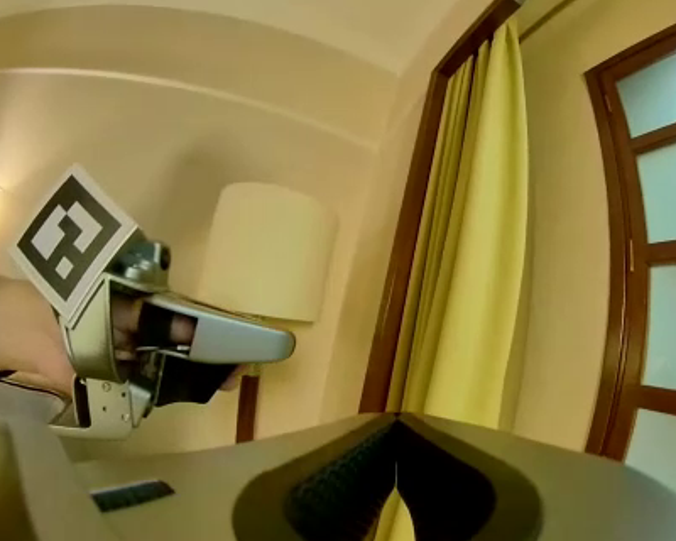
> how much behind the curtain at <475, 252> is pixel <271, 396>
Answer in meters.
0.691
